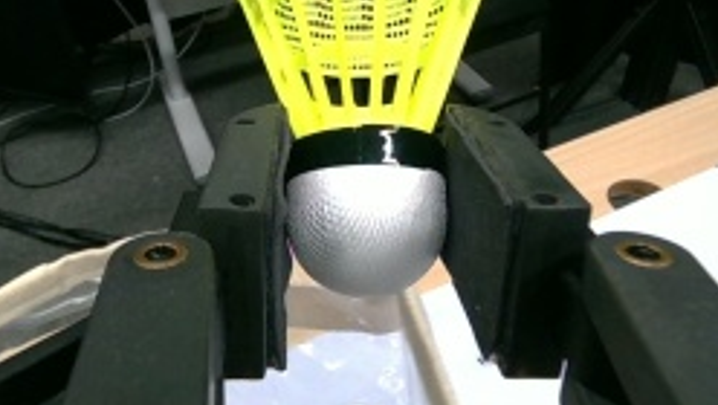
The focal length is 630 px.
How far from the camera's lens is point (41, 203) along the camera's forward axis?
4.643 ft

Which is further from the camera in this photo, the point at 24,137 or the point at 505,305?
the point at 24,137

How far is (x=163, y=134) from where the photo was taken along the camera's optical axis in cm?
159.6

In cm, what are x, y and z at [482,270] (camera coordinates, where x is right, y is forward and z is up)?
(1.7, 8.8, -0.9)

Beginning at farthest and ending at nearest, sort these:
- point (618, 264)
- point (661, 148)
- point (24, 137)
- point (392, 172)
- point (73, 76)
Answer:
point (24, 137)
point (73, 76)
point (661, 148)
point (392, 172)
point (618, 264)

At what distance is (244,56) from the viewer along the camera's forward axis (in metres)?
1.83

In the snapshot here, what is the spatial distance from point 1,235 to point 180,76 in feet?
1.91

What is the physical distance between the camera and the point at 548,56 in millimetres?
1304

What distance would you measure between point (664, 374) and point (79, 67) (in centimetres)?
160.0

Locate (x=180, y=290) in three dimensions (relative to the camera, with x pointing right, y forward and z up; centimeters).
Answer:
(-1.9, 6.6, -0.9)

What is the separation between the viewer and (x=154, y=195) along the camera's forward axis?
1433 mm

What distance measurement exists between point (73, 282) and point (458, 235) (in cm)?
15.5

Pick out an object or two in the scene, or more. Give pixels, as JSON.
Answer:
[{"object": "yellow shuttlecock", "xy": [363, 73]}]

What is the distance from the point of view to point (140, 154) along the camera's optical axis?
1.54 metres

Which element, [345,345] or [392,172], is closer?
[392,172]

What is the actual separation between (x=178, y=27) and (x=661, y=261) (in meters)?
1.85

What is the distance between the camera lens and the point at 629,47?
5.016 feet

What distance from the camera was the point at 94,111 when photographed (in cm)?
162.2
